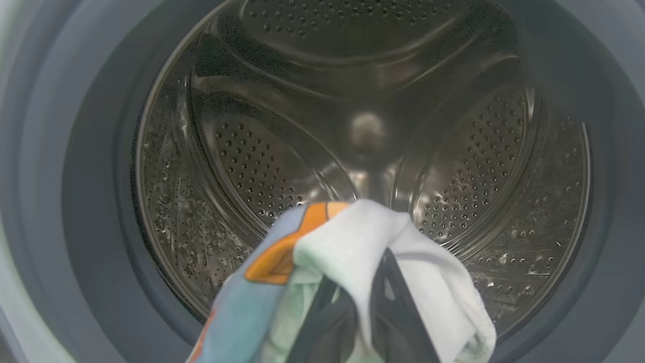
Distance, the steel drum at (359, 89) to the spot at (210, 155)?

9.4 inches.

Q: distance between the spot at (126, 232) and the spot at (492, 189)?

18.5 inches.

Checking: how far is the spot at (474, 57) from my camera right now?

16.0 inches.

